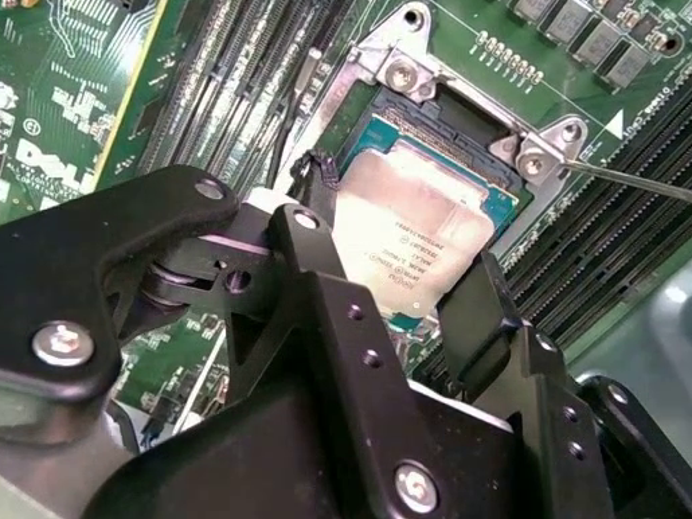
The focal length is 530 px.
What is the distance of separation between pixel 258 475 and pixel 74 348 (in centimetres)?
2.6

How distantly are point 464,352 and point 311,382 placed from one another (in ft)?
0.22

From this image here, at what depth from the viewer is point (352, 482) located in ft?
0.20

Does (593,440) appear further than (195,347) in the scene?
No

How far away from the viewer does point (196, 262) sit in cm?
10.1

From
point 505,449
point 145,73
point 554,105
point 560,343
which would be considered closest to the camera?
point 505,449

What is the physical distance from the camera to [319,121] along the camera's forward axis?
15.8 cm

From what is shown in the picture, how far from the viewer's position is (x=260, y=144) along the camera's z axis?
16.3 cm

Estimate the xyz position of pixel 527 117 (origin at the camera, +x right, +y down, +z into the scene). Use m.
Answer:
(0.053, -0.041, 0.154)

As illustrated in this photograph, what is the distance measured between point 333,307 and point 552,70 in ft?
0.35

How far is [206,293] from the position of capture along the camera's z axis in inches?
4.07

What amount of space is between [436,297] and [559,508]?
0.09 metres

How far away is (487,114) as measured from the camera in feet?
0.50

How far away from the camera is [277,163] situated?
0.543 ft

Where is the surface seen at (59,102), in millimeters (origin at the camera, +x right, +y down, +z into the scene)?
(-87, -47, 163)

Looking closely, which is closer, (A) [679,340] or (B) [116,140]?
(B) [116,140]

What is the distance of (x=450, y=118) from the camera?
155 millimetres
